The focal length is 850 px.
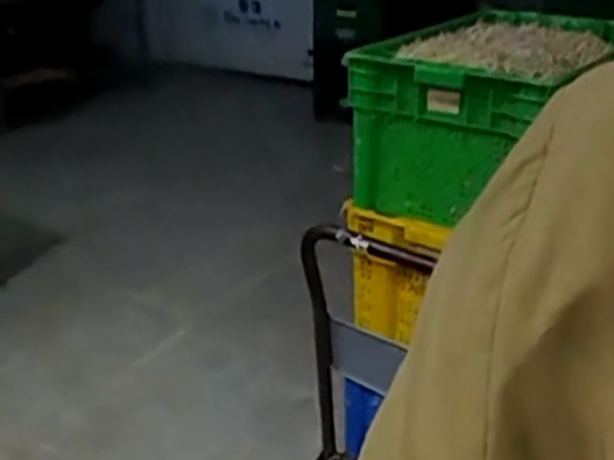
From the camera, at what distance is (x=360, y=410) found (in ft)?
5.970

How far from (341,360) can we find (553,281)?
159.7 centimetres

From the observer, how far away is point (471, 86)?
1.526 meters

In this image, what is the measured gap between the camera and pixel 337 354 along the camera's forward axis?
1.810 meters

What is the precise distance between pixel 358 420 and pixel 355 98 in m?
0.691

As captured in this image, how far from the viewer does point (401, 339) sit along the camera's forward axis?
1.669 meters

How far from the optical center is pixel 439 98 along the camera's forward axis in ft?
5.178

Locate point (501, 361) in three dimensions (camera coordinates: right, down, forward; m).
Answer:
(0.049, 0.033, 0.216)

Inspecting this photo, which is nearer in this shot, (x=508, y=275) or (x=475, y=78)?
(x=508, y=275)

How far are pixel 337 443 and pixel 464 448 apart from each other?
1.801 m

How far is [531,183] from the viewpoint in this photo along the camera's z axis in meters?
0.238

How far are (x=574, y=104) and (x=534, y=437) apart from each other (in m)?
0.097

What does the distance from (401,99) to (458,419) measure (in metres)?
1.426

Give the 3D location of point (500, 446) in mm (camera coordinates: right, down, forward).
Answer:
(50, 56, 220)

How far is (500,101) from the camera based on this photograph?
1.510 meters

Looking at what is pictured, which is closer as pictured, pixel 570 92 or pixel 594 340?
pixel 594 340

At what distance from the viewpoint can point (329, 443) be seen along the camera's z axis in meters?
1.954

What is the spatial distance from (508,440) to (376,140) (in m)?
1.485

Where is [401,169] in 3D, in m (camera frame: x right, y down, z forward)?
(0.183, -0.117, 1.672)

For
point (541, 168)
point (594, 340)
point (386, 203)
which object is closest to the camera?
point (594, 340)

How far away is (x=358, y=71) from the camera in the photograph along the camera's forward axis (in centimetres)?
167.2

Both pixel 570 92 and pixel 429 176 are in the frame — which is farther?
pixel 429 176

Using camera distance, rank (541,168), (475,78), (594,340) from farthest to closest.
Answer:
(475,78) > (541,168) > (594,340)
